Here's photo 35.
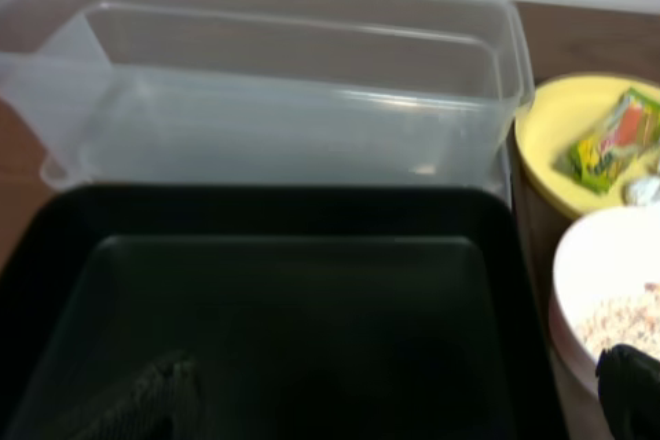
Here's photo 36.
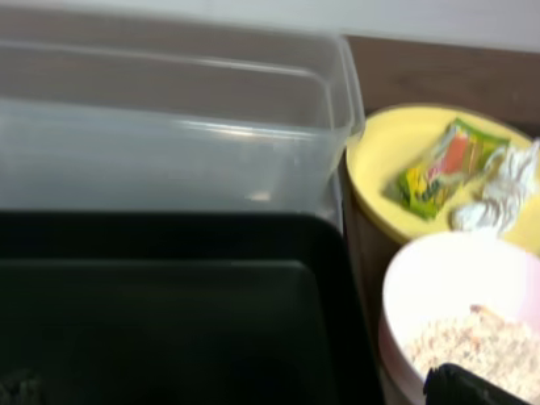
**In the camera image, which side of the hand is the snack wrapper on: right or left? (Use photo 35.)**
Right

